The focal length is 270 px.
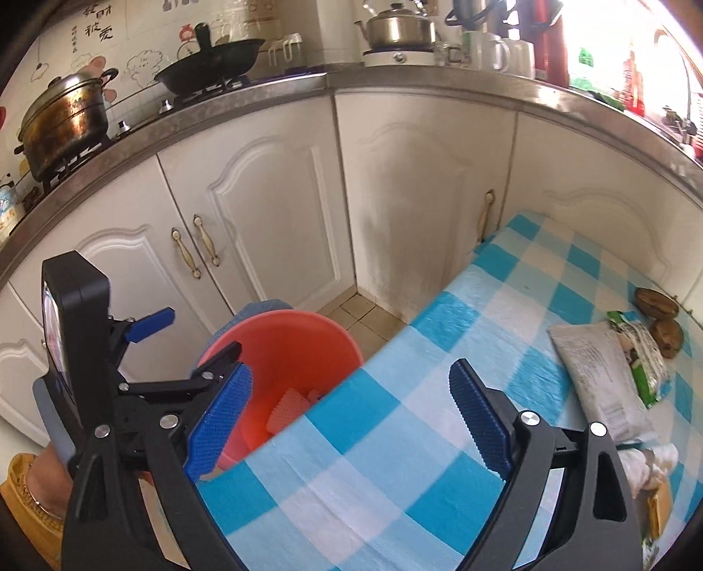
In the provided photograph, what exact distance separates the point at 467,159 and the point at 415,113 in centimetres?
13.1

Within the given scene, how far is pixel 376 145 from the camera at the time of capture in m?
0.53

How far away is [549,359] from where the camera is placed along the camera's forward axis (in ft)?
0.60

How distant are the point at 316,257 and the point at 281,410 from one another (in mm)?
449

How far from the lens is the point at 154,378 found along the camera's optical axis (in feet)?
1.73

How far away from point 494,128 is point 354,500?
492 millimetres

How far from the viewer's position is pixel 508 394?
6.72 inches

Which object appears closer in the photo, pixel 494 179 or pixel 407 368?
pixel 407 368

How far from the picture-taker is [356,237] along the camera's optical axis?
0.79m

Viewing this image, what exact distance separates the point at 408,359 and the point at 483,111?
39.8cm

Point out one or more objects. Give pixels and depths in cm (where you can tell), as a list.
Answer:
- blue-and-white checked cloth (395,439): 16.0 cm
- bucket (289,343): 38.5 cm
- pan (206,70)
- white bag (592,374)
- green packet (641,356)
- kettle (395,26)

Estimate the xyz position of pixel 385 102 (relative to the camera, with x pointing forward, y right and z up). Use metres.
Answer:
(0.444, 0.065, 0.376)

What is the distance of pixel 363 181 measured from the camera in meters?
0.63

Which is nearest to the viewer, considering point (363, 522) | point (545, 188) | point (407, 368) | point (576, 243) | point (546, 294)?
point (363, 522)

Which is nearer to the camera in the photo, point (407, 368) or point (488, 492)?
point (488, 492)

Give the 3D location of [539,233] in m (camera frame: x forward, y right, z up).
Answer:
(0.316, 0.268, 0.083)

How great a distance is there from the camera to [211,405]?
78mm

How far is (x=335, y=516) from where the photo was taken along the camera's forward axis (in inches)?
4.89
